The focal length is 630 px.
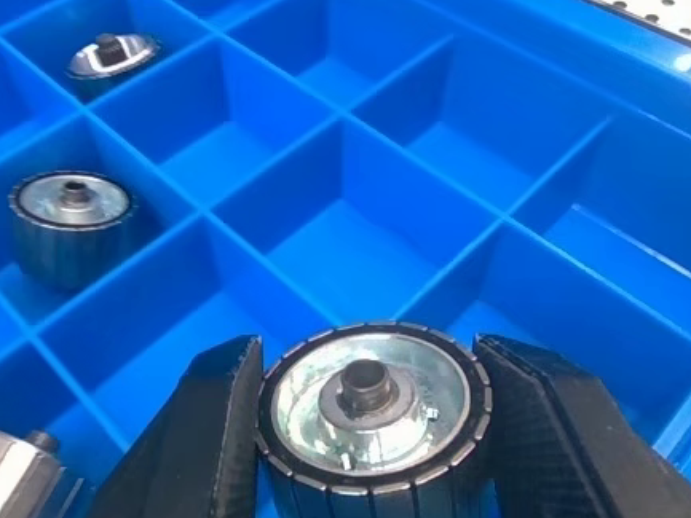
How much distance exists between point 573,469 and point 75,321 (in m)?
0.120

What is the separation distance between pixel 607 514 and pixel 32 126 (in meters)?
0.227

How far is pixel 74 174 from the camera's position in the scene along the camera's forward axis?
0.184 m

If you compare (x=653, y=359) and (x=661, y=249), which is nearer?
(x=653, y=359)

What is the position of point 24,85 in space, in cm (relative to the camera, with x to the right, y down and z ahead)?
(-11.0, -6.0, 21.0)

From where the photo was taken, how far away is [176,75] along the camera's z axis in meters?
0.201

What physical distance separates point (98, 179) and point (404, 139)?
0.099 m

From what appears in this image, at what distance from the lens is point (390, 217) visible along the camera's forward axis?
0.189m

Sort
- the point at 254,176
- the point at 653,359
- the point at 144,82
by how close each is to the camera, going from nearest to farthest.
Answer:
the point at 653,359 → the point at 254,176 → the point at 144,82

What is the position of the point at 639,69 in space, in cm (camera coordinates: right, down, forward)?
(7.4, -4.8, 16.5)

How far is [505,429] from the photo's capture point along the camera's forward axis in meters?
0.084

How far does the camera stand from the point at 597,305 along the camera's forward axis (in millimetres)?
147

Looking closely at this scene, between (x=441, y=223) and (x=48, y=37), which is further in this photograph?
(x=48, y=37)

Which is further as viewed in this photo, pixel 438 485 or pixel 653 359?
pixel 653 359

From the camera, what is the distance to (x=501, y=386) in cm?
8.7

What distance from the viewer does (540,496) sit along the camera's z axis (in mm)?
71

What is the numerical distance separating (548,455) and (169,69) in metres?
0.172

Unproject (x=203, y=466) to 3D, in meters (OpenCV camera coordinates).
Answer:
(-0.015, 0.021, 0.062)

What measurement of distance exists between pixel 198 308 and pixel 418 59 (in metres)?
0.099

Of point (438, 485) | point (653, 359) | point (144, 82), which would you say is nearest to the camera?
point (438, 485)

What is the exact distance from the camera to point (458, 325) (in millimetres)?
173

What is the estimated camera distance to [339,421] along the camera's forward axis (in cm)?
8.4

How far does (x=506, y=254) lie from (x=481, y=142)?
0.214 feet
